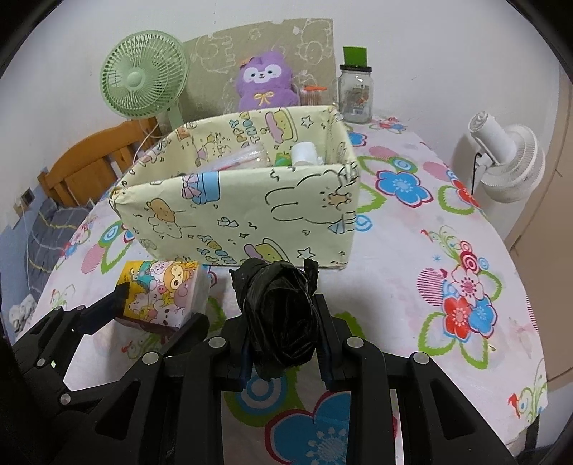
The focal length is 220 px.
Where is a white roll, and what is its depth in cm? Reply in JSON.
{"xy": [304, 153], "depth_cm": 20.1}
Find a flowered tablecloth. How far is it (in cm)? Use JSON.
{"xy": [429, 250], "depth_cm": 18.5}
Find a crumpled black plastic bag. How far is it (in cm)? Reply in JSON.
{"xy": [279, 311], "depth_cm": 8.4}
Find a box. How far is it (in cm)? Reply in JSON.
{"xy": [251, 218], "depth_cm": 14.3}
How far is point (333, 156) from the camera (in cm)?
17.2
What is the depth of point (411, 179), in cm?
26.7
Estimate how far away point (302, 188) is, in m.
0.123
